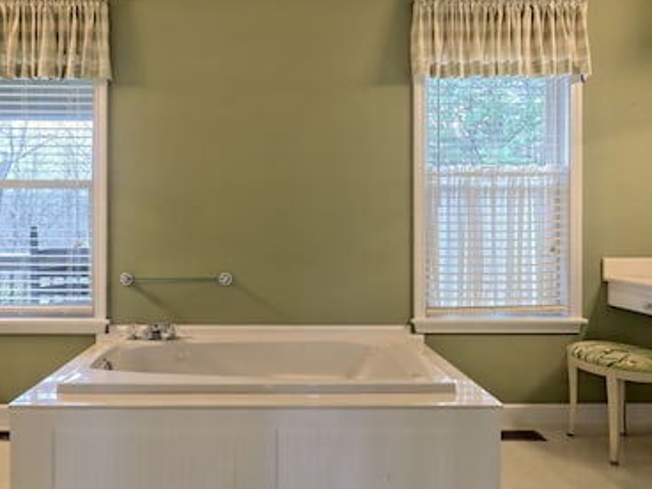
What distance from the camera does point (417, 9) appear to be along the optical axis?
10.2ft

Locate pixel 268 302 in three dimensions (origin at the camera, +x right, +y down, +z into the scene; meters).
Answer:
(-0.29, 0.29, 3.19)

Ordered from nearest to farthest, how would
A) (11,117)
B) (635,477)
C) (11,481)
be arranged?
(11,481)
(635,477)
(11,117)

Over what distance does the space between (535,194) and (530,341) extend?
75 cm

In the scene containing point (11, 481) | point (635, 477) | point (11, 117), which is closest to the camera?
point (11, 481)

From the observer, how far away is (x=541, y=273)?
328 cm

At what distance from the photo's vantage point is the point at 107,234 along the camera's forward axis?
3.13 m

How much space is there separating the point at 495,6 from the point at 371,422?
2132 millimetres

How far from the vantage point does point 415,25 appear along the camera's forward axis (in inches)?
122

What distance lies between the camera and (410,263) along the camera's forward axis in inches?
126

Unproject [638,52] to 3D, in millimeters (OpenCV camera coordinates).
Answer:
(1592, -983, 3257)

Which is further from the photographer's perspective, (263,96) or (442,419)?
(263,96)

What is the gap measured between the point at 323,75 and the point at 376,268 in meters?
1.01

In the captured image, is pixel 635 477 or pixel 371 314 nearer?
pixel 635 477

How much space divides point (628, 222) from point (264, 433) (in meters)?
2.23

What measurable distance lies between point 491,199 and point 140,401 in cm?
199

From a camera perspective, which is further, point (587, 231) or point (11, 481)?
point (587, 231)

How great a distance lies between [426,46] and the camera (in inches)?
121

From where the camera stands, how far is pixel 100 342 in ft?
9.66

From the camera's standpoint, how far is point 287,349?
302cm

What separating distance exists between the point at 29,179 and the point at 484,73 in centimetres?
233

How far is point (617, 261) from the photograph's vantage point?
3.29 meters

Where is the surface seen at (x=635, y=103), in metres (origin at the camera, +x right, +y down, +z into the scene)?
(1.57, -0.72, 3.26)
